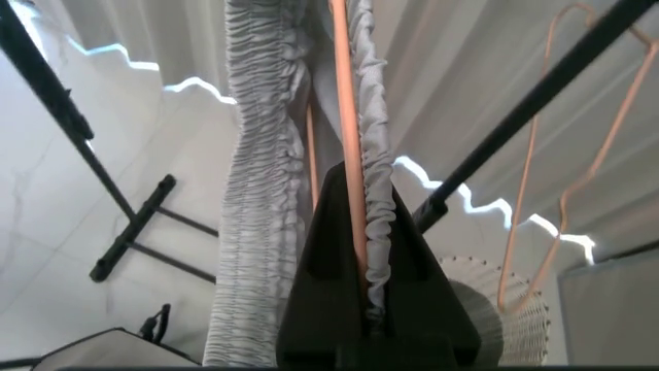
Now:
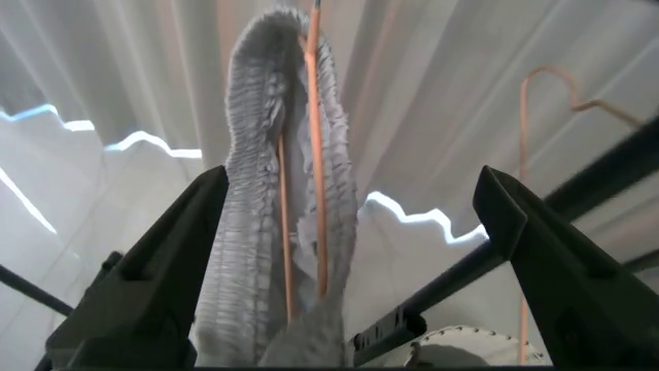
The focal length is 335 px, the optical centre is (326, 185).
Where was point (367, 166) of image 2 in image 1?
[400, 126]
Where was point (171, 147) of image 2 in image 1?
[221, 94]
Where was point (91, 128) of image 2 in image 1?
[154, 69]
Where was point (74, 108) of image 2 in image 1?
[142, 49]
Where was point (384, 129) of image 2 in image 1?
[421, 90]
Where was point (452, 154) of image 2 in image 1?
[481, 121]
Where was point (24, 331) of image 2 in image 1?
[93, 229]
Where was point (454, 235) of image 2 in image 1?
[473, 205]
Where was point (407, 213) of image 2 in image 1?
[430, 179]
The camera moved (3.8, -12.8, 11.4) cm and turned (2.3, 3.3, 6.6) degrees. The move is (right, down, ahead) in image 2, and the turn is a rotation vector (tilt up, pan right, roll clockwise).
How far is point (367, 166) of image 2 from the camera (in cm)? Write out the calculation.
Match in image 1: (400, 126)
Lens distortion: small
Without the rotation = (400, 126) rotated by (-2.3, -3.3, -6.6) degrees = (373, 133)
Disparity in y = 133 − 166 = -33 px
Pixels from centre = 133 − 185 = -52 px
Depth = (focal length × move down − pixels from centre × move ahead) / disparity = (335 × (-12.8) − (-52) × 11.4) / (-33) = (-4288 − (-592.8)) / (-33) = -3695.2 / (-33) = 112.0 cm
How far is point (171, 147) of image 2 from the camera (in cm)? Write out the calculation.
Match in image 1: (221, 94)
Lens distortion: small
Without the rotation = (221, 94) rotated by (-2.3, -3.3, -6.6) degrees = (191, 120)
Disparity in y = 120 − 147 = -27 px
Pixels from centre = 120 − 185 = -65 px
Depth = (focal length × move down − pixels from centre × move ahead) / disparity = (335 × (-12.8) − (-65) × 11.4) / (-27) = (-4288 − (-741)) / (-27) = -3547 / (-27) = 131.4 cm
